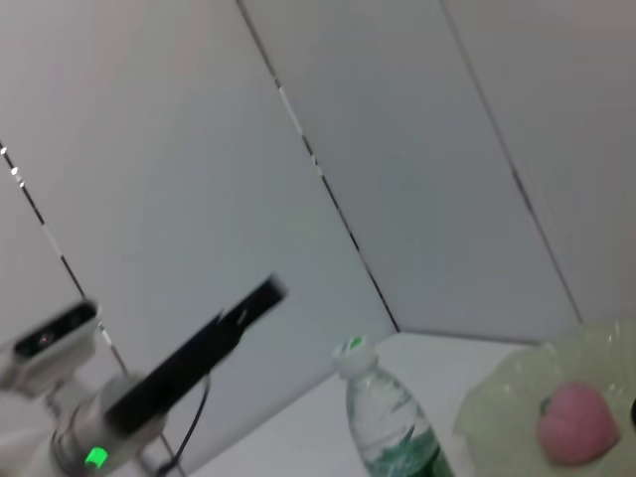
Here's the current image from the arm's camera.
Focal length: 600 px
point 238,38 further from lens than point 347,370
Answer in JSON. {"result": true}
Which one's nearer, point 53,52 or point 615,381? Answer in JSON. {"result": "point 615,381"}
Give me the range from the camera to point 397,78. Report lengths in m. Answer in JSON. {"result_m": 0.714}
